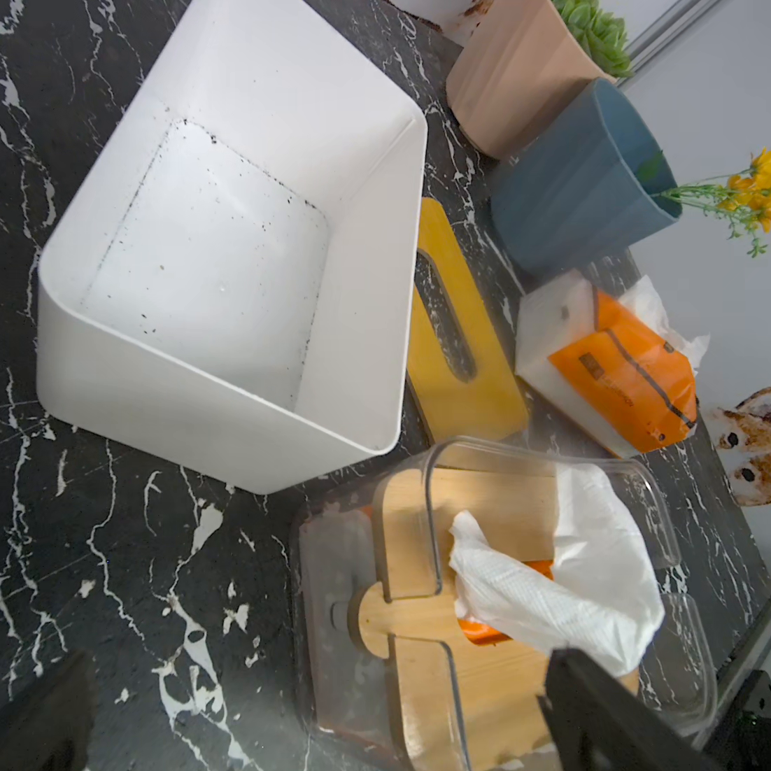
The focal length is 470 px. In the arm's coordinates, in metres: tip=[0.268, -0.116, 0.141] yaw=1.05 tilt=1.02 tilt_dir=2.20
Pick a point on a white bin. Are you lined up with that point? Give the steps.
White bin: at (227, 259)
Spot straight below the gripper: (153, 653)
Offset right in the image ≈ 0.013 m
Offset up in the image ≈ 0.196 m
Image right, in the arm's axes = (cos(yaw), sin(yaw)) = (cos(1.05), sin(1.05)) = (0.498, 0.867)
Image up, in the arm's axes = (-sin(yaw), cos(yaw)) = (-0.867, 0.498)
Move = offset right × image right + offset up × image up = 0.013 × (0.498, 0.867) + 0.196 × (-0.867, 0.498) = (-0.163, 0.109) m
New position = tip + move = (0.268, -0.116) + (-0.163, 0.109) = (0.105, -0.007) m
Length of the move = √((-0.163)² + 0.109²) = 0.196 m
Lined up (within 0.02 m)? 0.196 ≥ 0.02, so no
